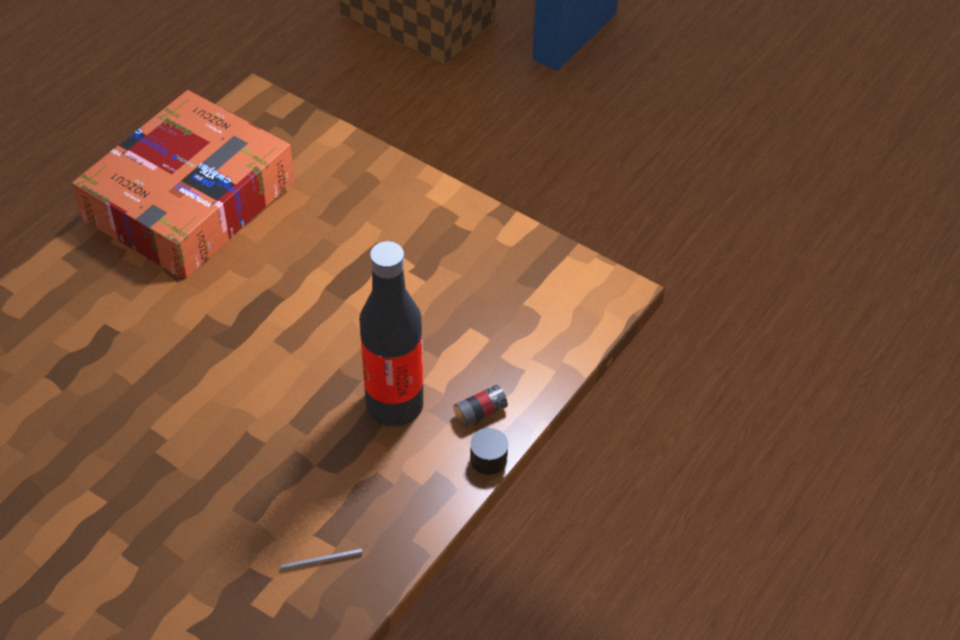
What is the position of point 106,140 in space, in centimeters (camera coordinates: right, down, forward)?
(-77.0, -37.0, 302.5)

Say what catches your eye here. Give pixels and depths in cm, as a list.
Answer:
- battery (480, 405): 148.7 cm

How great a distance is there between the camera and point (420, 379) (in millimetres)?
1468

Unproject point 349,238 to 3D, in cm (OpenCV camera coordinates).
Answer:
(-14.8, -9.2, 166.2)

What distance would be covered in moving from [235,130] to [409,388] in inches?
16.58

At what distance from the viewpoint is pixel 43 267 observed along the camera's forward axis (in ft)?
5.341

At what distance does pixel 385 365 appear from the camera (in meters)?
1.420

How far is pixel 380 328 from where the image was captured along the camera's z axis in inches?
54.53

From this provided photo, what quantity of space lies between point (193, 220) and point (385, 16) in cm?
169.4

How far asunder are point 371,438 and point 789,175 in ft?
5.658

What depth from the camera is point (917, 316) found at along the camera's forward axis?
2.759 metres

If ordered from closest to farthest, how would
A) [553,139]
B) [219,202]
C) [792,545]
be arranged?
[219,202], [792,545], [553,139]

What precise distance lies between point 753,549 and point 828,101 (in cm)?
113.6

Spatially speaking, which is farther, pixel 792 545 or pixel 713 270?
pixel 713 270

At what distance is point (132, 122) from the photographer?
306.0cm

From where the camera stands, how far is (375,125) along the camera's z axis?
10.056ft

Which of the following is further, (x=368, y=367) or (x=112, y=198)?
(x=112, y=198)

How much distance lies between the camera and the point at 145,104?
309.5 cm
